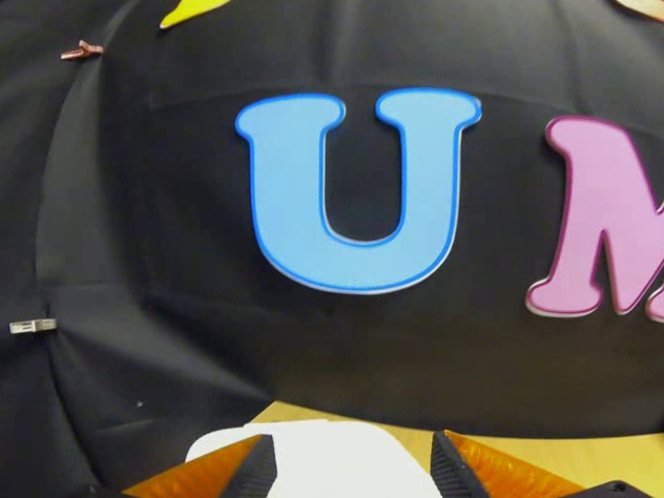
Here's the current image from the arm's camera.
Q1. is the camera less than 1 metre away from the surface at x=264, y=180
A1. Yes.

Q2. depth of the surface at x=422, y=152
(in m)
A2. 0.410 metres.

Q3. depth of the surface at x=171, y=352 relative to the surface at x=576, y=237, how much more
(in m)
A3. 0.282 metres.

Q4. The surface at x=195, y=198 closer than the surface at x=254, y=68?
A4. No.

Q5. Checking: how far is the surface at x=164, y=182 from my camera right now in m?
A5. 0.545 metres.

